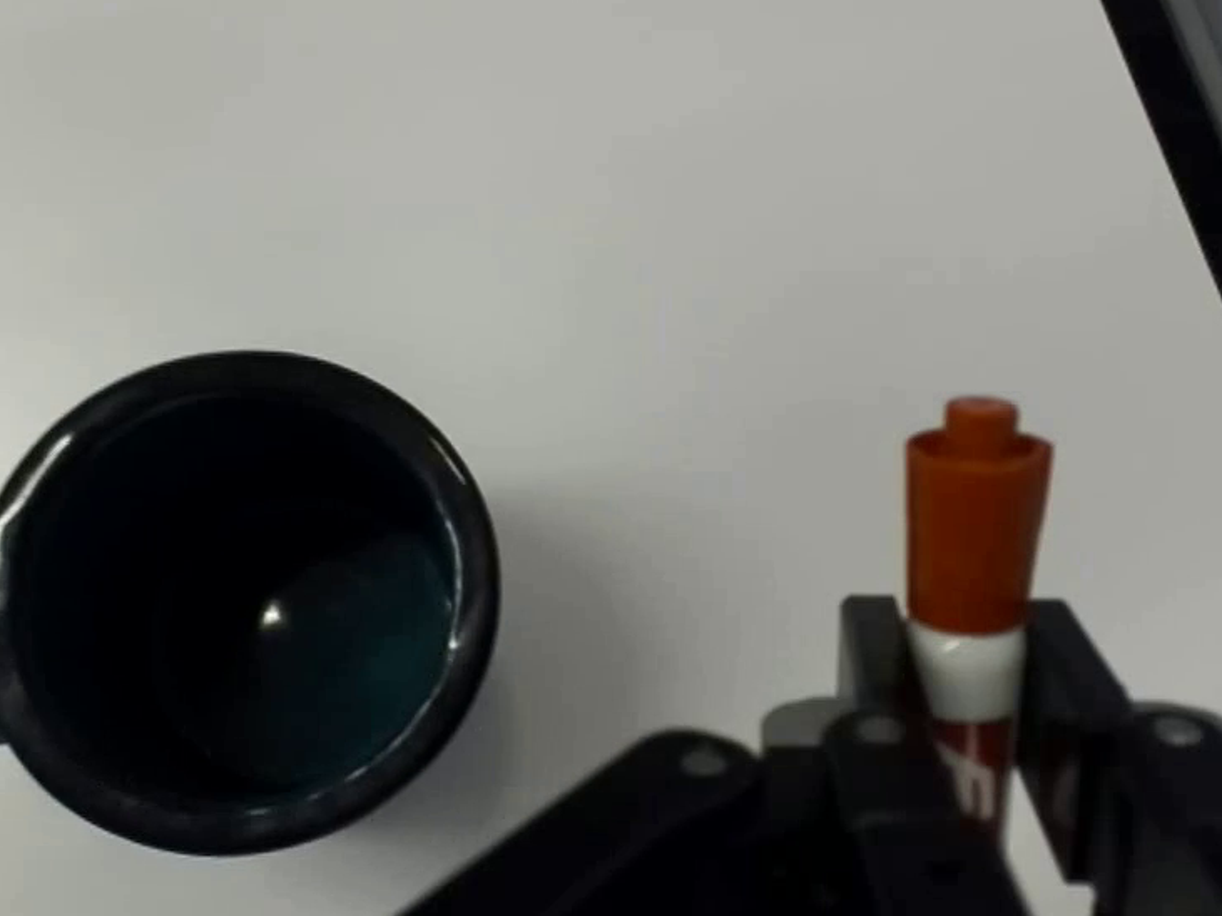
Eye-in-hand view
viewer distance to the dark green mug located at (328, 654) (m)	0.33
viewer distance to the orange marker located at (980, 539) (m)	0.15
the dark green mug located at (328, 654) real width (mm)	102
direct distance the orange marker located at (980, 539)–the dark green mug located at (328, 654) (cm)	23
